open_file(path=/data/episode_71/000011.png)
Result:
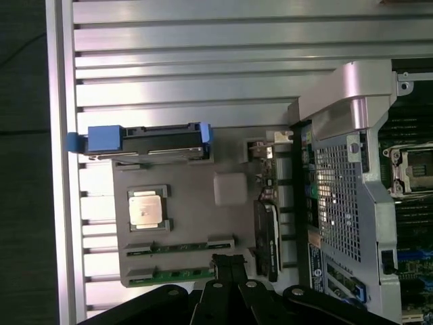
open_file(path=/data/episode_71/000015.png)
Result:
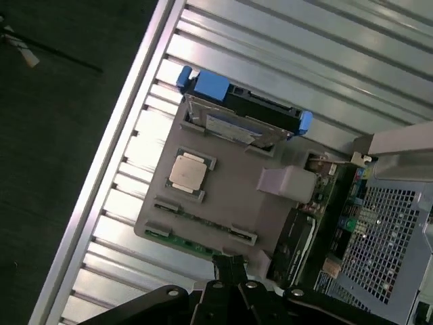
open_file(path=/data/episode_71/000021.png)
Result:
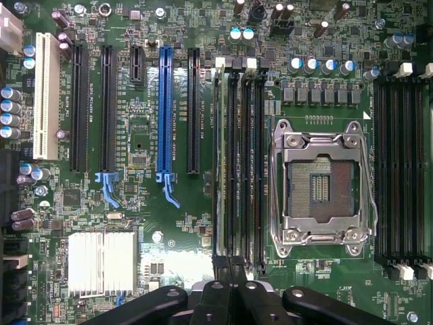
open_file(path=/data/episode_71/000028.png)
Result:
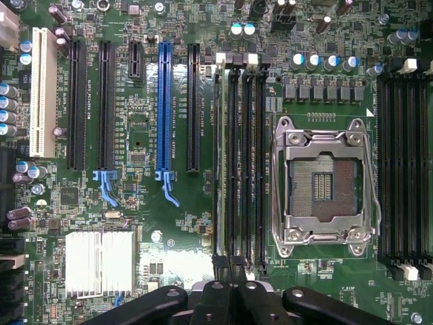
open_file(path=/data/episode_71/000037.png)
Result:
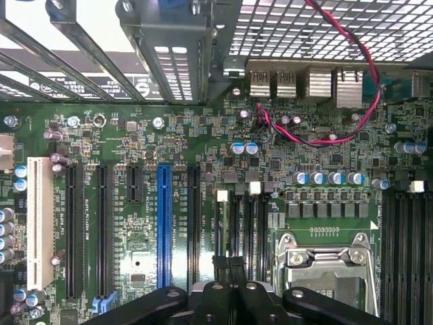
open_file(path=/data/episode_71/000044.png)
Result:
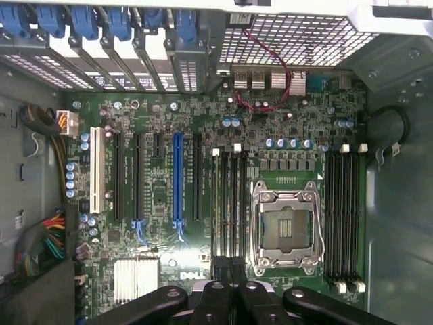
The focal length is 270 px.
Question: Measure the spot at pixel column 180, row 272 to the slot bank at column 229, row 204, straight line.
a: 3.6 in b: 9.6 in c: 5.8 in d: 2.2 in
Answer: a

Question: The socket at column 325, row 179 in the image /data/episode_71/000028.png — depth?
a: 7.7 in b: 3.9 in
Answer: a

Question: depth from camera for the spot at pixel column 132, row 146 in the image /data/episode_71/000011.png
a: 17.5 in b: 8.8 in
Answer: b

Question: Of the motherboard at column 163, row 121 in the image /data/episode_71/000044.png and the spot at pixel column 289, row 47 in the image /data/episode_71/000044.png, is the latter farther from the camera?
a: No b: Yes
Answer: a

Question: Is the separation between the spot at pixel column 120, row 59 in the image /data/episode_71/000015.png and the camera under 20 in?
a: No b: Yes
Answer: a

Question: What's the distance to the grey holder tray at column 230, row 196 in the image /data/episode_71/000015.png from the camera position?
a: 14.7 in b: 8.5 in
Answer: a

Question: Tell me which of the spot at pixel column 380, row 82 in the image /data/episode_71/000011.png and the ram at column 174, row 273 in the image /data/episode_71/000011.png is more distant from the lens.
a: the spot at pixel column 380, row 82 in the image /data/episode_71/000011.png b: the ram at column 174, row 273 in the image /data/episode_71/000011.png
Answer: b

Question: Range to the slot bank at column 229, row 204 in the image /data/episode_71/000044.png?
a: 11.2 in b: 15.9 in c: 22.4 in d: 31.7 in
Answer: a

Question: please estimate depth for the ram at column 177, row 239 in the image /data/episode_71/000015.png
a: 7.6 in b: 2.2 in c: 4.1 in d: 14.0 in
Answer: d

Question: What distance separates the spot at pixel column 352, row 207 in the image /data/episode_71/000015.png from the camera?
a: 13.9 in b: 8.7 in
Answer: a

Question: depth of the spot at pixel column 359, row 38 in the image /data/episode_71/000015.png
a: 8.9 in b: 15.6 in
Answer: b

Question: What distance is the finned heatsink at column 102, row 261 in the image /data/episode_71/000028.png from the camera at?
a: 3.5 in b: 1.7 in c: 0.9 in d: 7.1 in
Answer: d

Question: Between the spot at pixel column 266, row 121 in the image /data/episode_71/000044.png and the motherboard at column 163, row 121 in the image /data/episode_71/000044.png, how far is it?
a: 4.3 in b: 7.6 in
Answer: a

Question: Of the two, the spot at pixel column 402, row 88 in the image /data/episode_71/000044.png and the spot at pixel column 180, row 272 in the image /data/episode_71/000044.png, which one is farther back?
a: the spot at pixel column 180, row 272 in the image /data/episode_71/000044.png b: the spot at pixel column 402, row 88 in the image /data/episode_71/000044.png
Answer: a

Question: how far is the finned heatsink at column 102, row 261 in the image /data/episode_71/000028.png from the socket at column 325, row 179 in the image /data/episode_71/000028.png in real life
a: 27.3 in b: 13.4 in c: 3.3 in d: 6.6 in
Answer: d

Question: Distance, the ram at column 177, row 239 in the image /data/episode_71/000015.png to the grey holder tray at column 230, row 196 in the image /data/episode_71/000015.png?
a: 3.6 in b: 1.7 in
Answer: a

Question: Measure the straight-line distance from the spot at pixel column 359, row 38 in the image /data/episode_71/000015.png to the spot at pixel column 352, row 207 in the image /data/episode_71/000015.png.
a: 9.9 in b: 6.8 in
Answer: a

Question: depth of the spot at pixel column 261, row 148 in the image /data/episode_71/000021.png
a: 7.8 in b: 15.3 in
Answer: a

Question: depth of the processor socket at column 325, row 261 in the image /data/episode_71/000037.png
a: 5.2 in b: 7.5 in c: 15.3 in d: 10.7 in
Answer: b

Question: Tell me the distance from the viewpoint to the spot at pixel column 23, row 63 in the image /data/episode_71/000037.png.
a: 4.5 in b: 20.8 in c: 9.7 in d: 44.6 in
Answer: a

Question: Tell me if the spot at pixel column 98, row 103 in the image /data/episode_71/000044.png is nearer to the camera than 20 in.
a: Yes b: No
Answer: a

